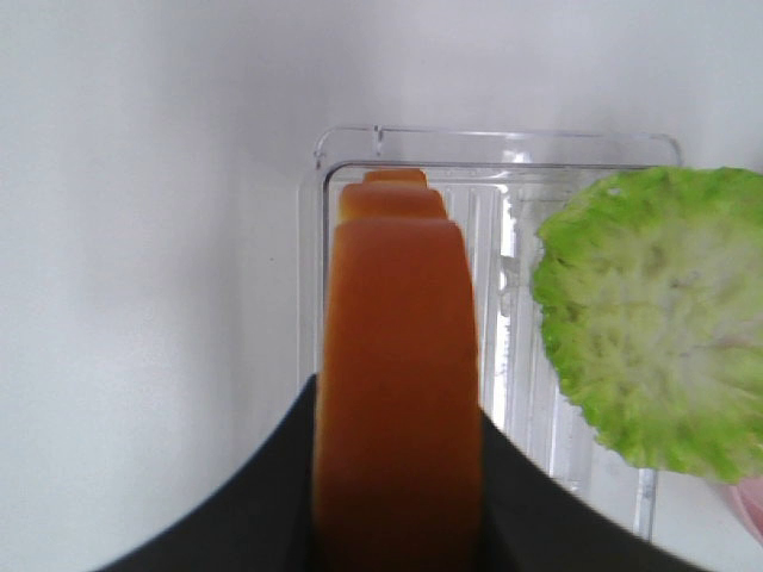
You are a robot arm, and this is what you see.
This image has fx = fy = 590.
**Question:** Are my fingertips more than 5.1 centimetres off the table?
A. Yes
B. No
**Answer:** A

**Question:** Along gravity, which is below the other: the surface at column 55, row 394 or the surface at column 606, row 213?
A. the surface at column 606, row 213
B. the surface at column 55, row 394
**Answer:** B

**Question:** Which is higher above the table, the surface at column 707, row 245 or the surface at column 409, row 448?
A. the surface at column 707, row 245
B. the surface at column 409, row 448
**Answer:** B

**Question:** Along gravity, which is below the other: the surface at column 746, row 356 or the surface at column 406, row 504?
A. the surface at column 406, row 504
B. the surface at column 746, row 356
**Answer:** B

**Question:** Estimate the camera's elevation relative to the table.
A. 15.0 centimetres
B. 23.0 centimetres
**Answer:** B

